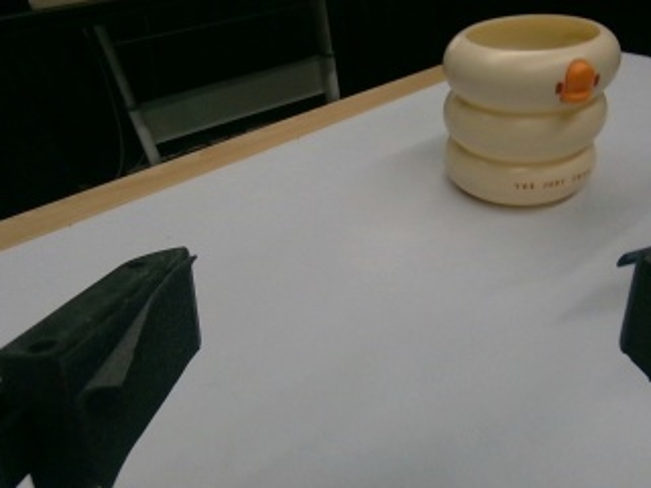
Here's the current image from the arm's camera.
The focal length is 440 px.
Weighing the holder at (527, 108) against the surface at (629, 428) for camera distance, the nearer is the surface at (629, 428).
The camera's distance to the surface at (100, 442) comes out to 2.5 inches.
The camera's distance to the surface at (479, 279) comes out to 9.4 inches.
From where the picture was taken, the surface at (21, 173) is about 57.5 inches away.
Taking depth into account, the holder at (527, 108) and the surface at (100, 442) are 9.8 inches apart.
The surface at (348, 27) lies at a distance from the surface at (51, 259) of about 65.2 inches.
